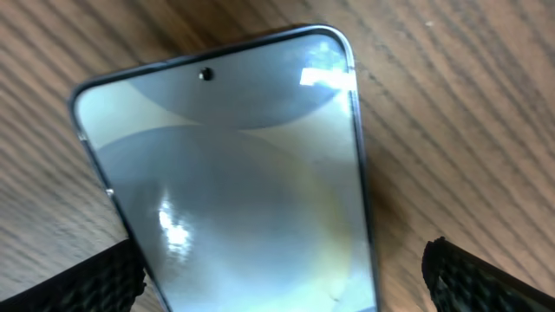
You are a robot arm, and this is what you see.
Side offset from my fingertips to the phone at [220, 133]?
For the fingers to line up with the phone, the hand should shift 16 millimetres to the left.
Looking at this photo, what's the depth of the phone?
Measured from the camera, the phone is 85 millimetres away.
What vertical jog, in the gripper's own frame, puts the fingertips in line with the phone?
Aligning the fingers with the phone, as seen in the wrist camera, takes a vertical move of 41 millimetres up.
